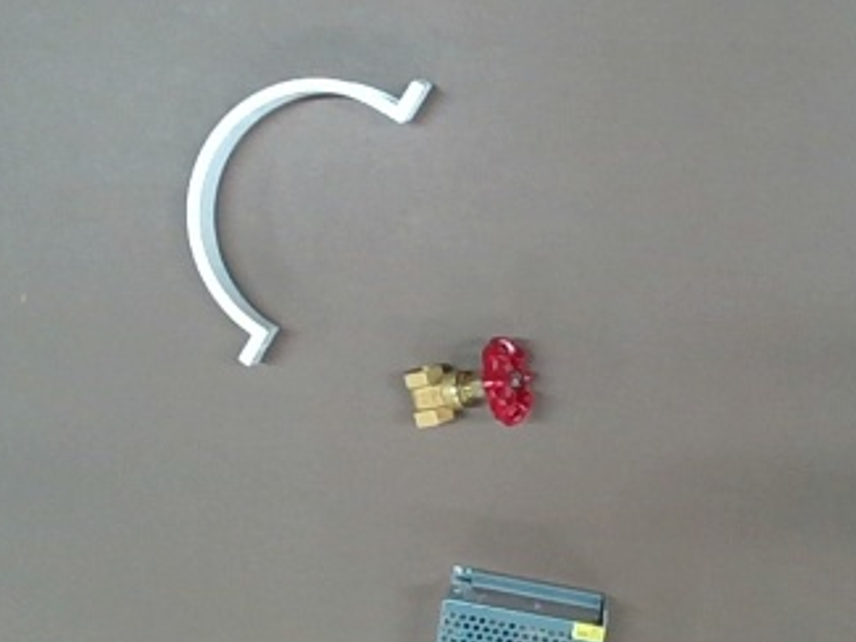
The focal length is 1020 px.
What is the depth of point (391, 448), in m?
0.641
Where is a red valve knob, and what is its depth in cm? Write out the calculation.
Pixel: (509, 380)
Edges: (508, 340), (508, 424)
Size in the image = 424 - 340 = 84 px
True size ≈ 4.9 cm
Depth = focal length · true size / size in the image = 1020 · 4.9 / 84 = 59.5 cm
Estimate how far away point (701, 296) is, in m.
0.614
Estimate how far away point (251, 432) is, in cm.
64.5
